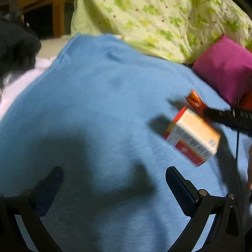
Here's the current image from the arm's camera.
Input: How far back from the lens is the spot at pixel (95, 78), in centimeters?
Output: 27.8
Input: Please verify whether the lens is less than 10 centimeters from the small cardboard medicine box seen at (192, 136). True or false?
Output: False
Input: Need the closer of the spot at pixel (28, 58) and the spot at pixel (94, 150) to the camera.
Output: spot at pixel (94, 150)
Input: How much depth separates the spot at pixel (73, 190) from the spot at pixel (199, 58), in centimeters?
Output: 38.6
Input: Give the depth of the spot at pixel (31, 214) relative to the camera. [centimeters]
Output: 3.4
